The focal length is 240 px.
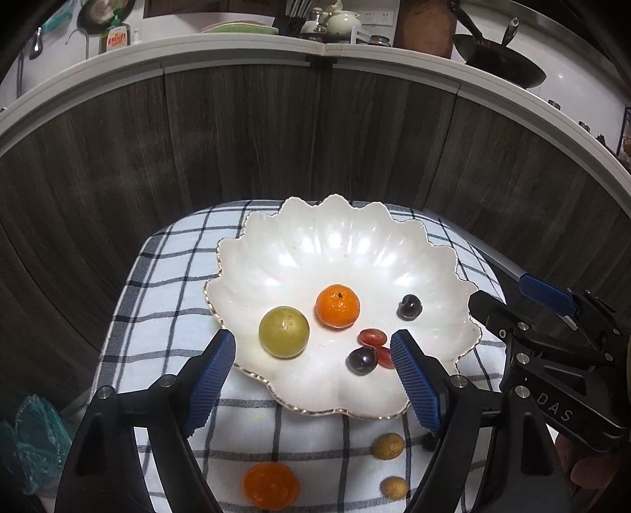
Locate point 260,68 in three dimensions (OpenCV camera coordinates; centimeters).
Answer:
(-12.0, -45.4, 40.2)

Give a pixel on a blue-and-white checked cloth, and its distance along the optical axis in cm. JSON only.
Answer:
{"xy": [170, 299], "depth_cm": 26.0}

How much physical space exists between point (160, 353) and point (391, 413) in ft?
0.750

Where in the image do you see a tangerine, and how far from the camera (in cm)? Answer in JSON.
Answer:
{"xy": [337, 306], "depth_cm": 23.7}

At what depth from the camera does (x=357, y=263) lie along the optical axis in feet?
1.076

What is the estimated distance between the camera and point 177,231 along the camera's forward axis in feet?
1.148

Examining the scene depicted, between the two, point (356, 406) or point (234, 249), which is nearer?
point (356, 406)

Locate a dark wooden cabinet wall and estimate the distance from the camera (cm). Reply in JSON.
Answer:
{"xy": [275, 138], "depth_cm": 57.3}

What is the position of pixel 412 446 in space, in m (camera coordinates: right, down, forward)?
(0.094, 0.168, 0.169)

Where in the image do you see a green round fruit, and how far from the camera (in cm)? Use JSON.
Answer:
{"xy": [284, 331], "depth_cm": 20.2}

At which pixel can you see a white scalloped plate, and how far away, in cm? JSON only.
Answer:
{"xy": [335, 252], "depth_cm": 33.3}

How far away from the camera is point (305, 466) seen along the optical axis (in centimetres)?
15.7

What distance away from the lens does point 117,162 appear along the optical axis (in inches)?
11.86

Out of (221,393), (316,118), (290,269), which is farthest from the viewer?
(316,118)

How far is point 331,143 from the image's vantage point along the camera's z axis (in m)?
0.650

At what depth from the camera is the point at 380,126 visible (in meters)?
0.520

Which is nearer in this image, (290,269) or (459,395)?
(459,395)

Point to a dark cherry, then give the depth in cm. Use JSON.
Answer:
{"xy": [409, 307], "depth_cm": 25.8}

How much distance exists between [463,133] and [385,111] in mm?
200

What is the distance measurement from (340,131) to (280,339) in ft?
2.016

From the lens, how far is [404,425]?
0.186 m

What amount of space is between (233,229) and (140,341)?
8.60 inches

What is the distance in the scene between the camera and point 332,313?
237mm
